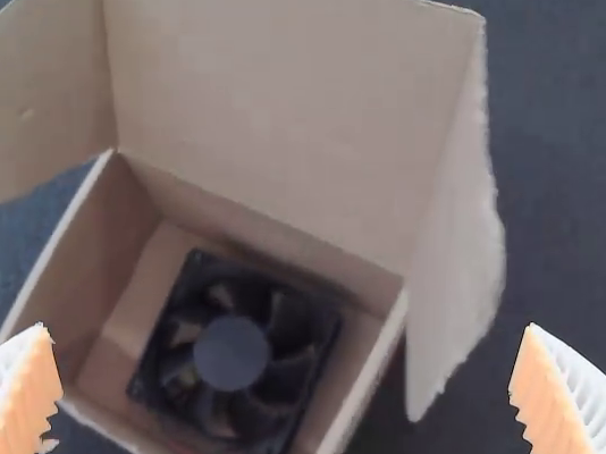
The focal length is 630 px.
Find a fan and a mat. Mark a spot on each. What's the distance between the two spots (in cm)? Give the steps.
Fan: pixel (235, 355), depth ≈ 33.2 cm
Mat: pixel (572, 133), depth ≈ 38.5 cm
Gap across the image ≈ 26.6 cm
Depth gap = 38.5 - 33.2 = 5.3 cm
Distance = sqrt(gap across the image^2 + depth gap^2) = sqrt(26.6^2 + 5.3^2) = 27.1 cm
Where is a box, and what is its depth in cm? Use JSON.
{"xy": [90, 252], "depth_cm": 33.5}
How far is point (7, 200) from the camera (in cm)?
27.3
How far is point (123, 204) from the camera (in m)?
0.347
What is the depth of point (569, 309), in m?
0.344
